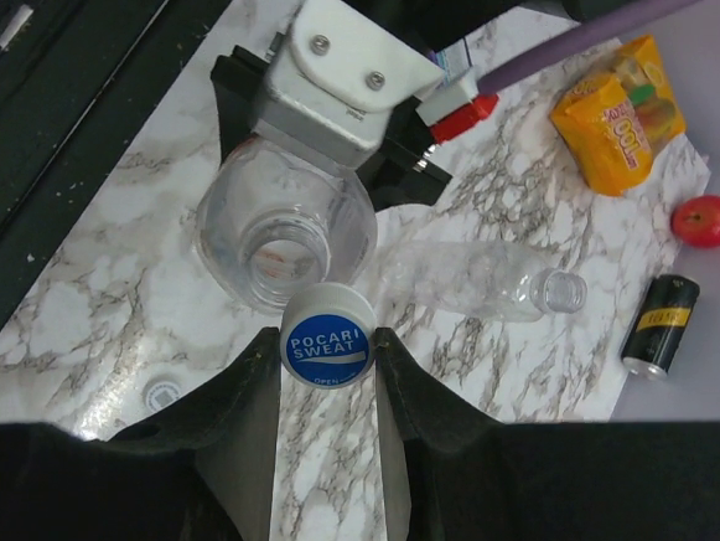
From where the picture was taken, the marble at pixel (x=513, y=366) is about 60.0 centimeters away.
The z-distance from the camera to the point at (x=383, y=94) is 15.3 centimeters.
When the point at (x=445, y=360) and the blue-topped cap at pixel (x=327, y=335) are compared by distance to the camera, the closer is the blue-topped cap at pixel (x=327, y=335).
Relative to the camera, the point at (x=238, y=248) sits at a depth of 17.1 centimeters.
